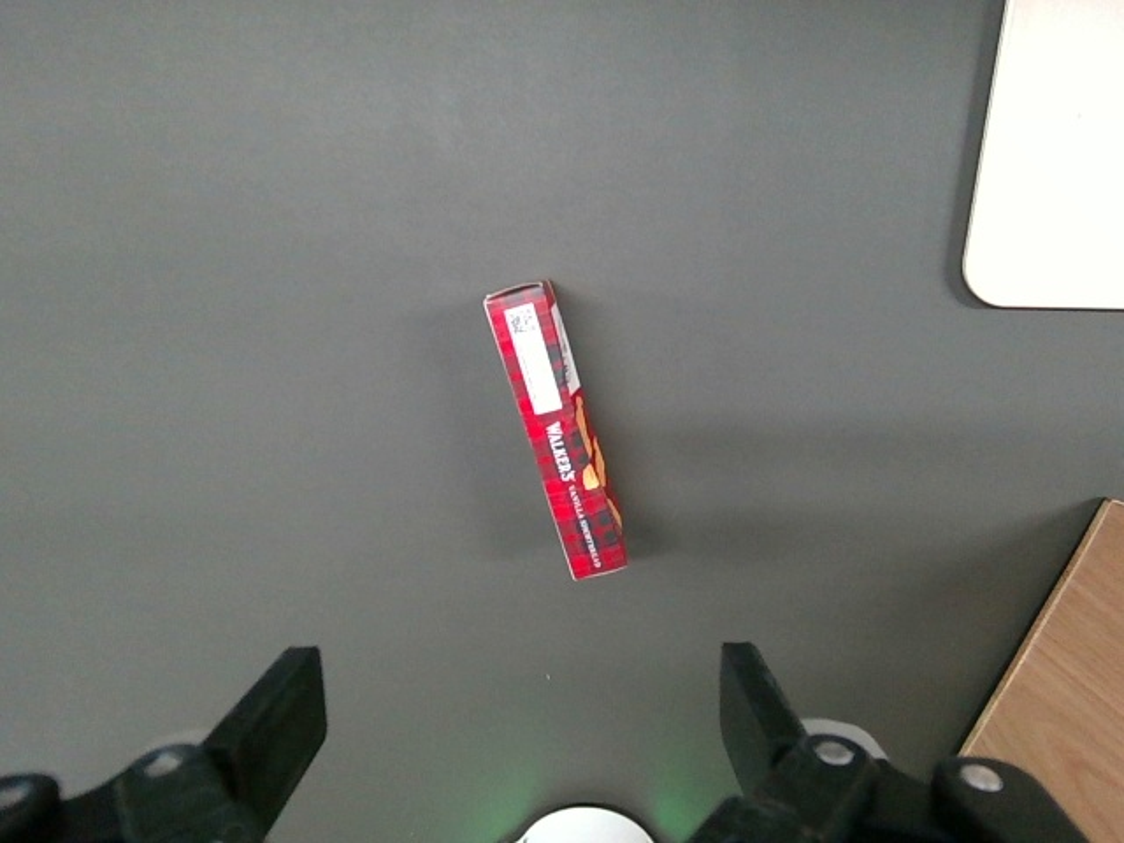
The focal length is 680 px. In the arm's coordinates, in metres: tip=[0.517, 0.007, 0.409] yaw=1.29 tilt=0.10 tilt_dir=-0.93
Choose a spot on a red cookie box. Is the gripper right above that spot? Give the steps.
Red cookie box: at (562, 431)
Going straight down, the gripper lands at: (574, 396)
Gap right in the image: about -0.008 m
Gap up in the image: about -0.023 m
Image right, in the arm's axes = (cos(yaw), sin(yaw)) = (cos(1.29), sin(1.29)) = (0.277, 0.961)
Image up, in the arm's axes = (-sin(yaw), cos(yaw)) = (-0.961, 0.277)
Move = gap right * image right + gap up * image up = -0.008 * (0.277, 0.961) + (-0.023) * (-0.961, 0.277) = (0.020, -0.014) m
Goal = tip + move = (0.517, 0.007) + (0.020, -0.014) = (0.537, -0.007) m
Distance to move = sqrt(0.020^2 + (-0.014)^2) = 0.024 m
Lined up (within 0.02 m)? 0.024 >= 0.02, so no
